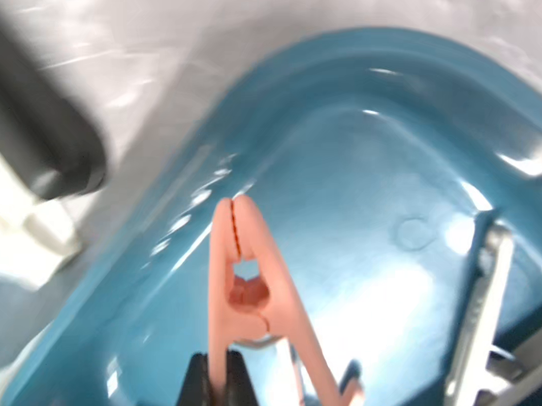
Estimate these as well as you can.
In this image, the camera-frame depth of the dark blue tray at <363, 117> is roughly 148 millimetres.
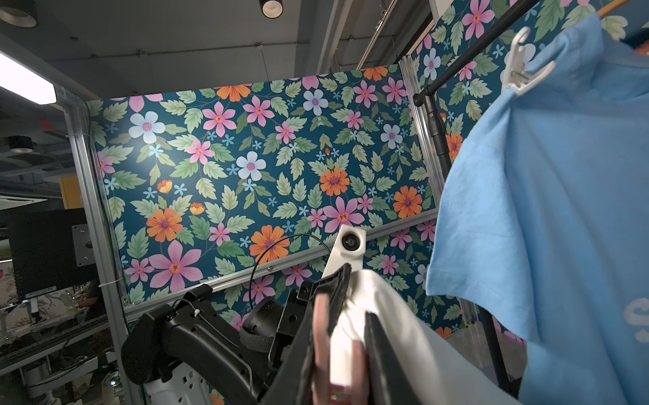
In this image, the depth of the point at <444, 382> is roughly 132 millimetres.
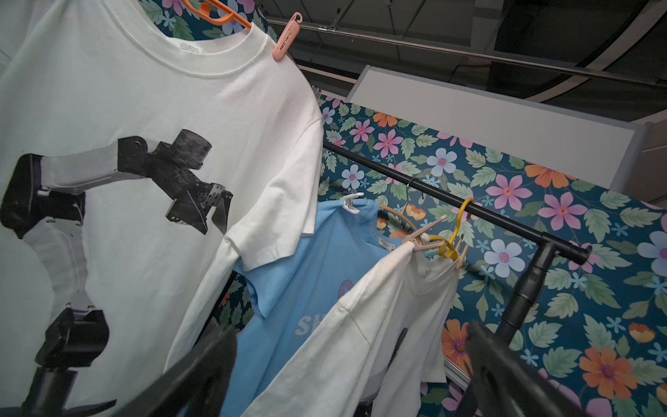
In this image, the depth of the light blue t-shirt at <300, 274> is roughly 378 millimetres.
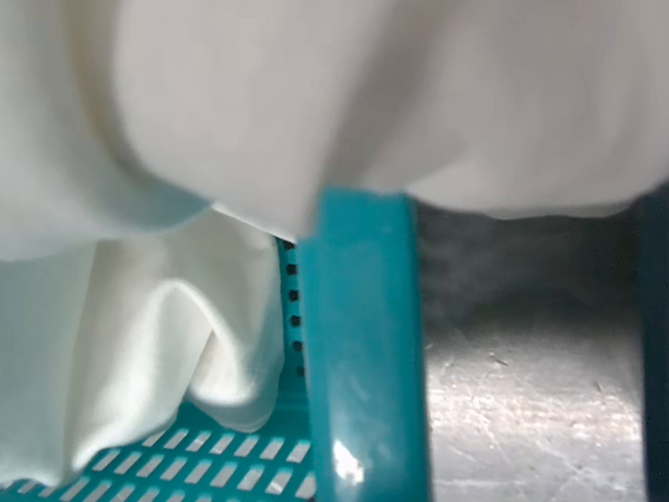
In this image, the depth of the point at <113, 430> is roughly 154 millimetres.
